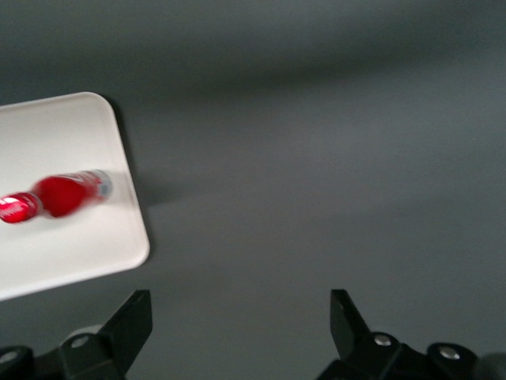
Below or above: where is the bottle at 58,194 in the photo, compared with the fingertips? above
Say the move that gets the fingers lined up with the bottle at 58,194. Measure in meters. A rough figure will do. 0.20 m left, then 0.03 m up
